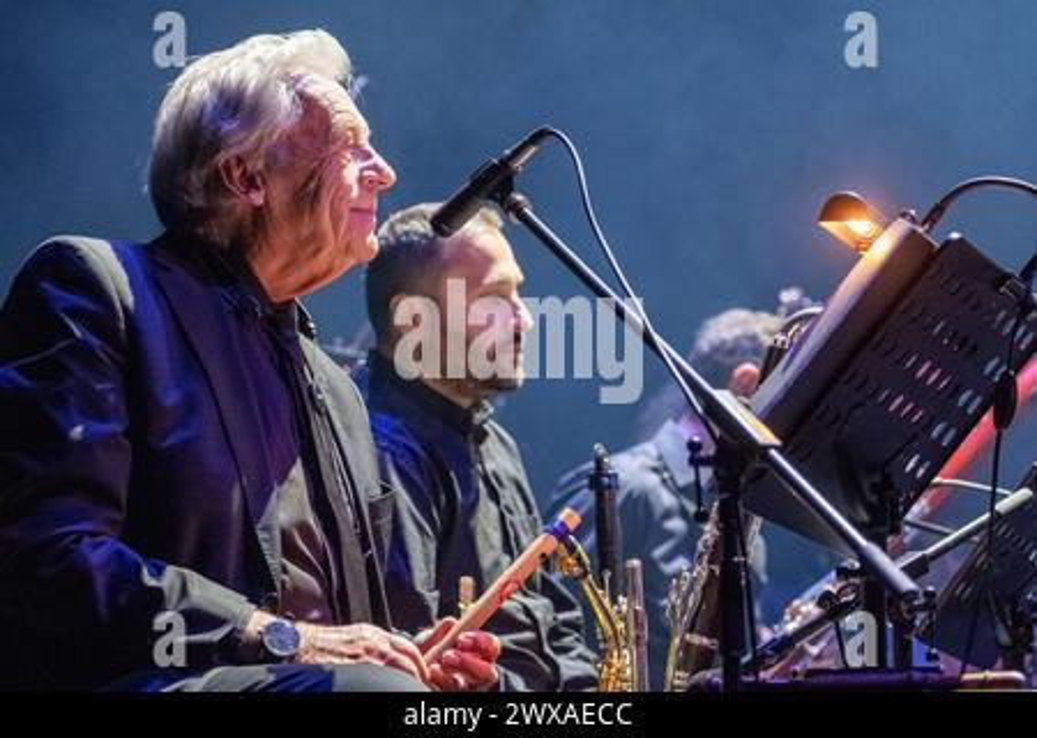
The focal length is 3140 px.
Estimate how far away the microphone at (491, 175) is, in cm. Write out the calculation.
Opposite edges: (441, 236), (550, 128)
Real span across the view ~ 27.1 cm
Span in the image = sqrt((550 - 441)**2 + (236 - 128)**2) = 153 px
Distance = focal length * real span / span in the image = 3140 * 27.1 / 153 = 556.2 cm
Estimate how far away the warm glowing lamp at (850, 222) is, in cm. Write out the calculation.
Opposite edges: (825, 199), (876, 239)
Real span across the view ~ 11.5 cm
Span in the image = sqrt((876 - 825)**2 + (239 - 199)**2) = 65 px
Distance = focal length * real span / span in the image = 3140 * 11.5 / 65 = 555.5 cm
